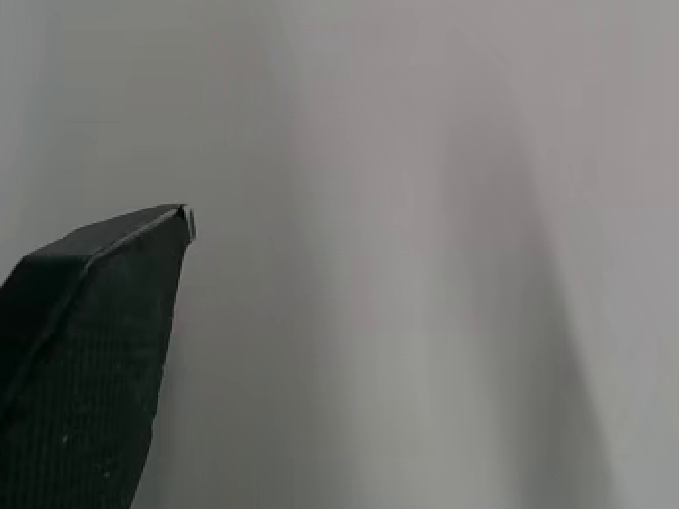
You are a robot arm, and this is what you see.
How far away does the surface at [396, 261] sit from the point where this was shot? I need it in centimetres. 14.5 cm.
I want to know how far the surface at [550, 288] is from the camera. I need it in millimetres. 142 mm.
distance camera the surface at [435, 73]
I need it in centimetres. 15.7 cm.
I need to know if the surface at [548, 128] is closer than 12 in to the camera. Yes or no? Yes.
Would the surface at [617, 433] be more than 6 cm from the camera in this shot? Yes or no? Yes.
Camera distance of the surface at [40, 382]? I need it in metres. 0.066 m.
